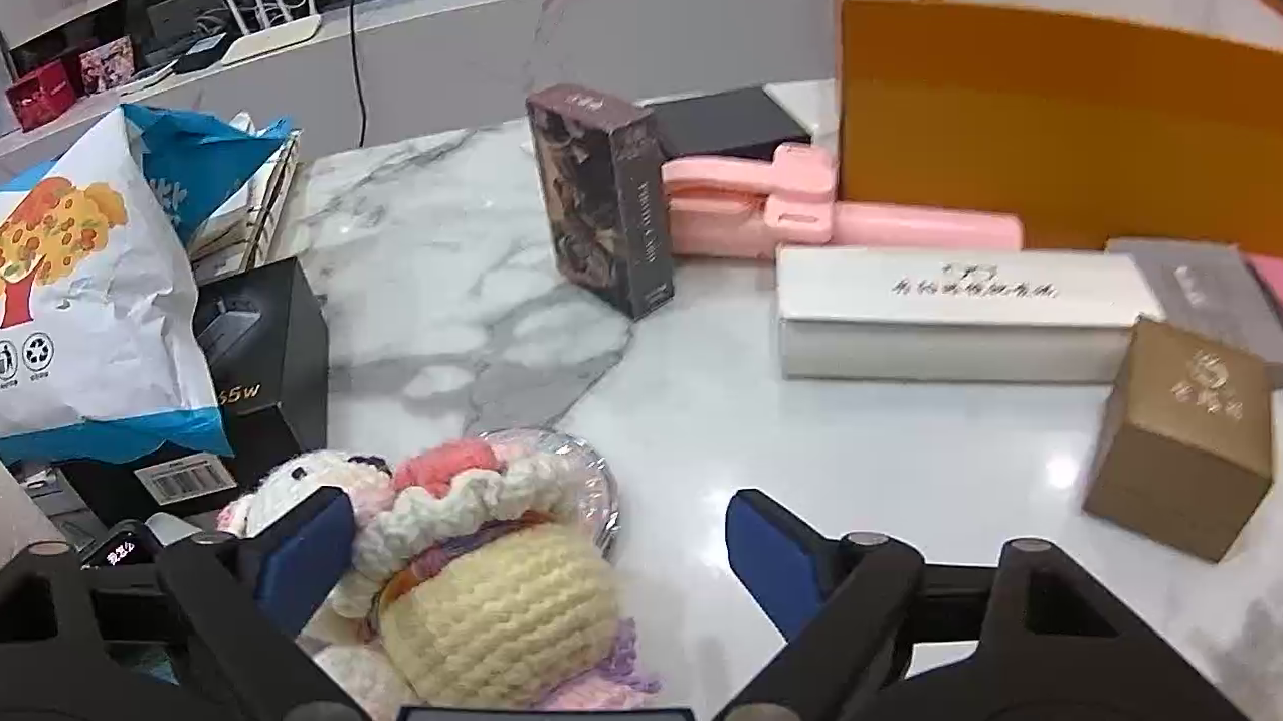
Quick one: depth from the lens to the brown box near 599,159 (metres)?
0.276 m
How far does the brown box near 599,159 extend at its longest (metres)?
0.095 m
